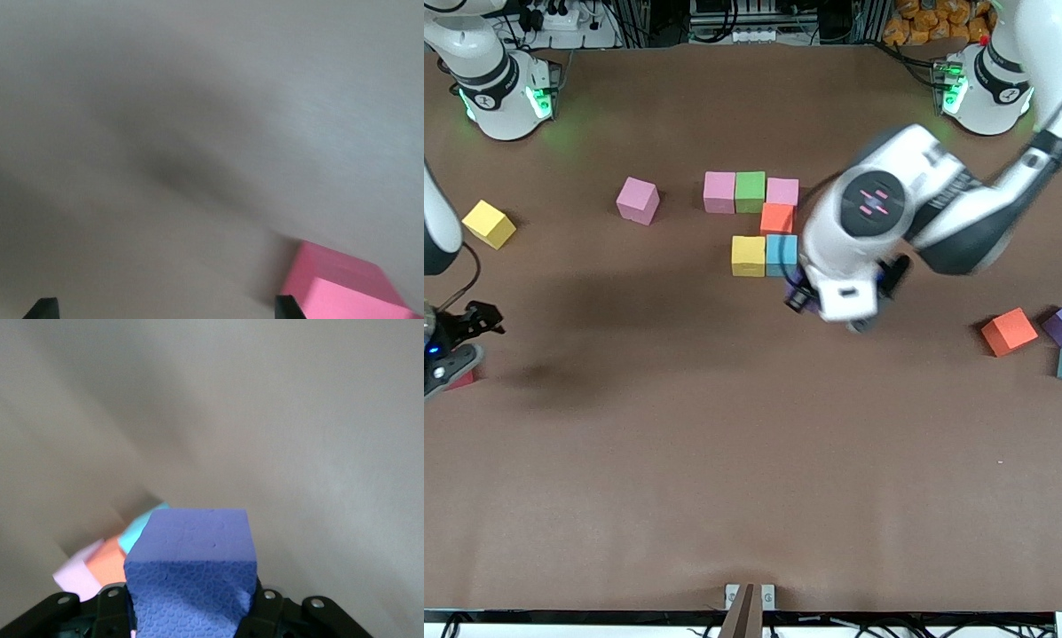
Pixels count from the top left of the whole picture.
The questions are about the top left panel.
The distance of the point at (68,302) from the red block at (350,300) is about 23 centimeters.
From the lens, the red block at (350,300) is about 22 centimeters away.
The distance between the camera and the point at (217,125) comes out to 28 centimeters.
The point at (267,184) has a depth from the camera of 28 centimeters.
By my estimate, the point at (393,280) is 28 centimeters from the camera.
From where the picture was taken, the point at (68,302) is about 31 centimeters away.
In this image, the depth of the point at (263,1) is roughly 26 centimeters.
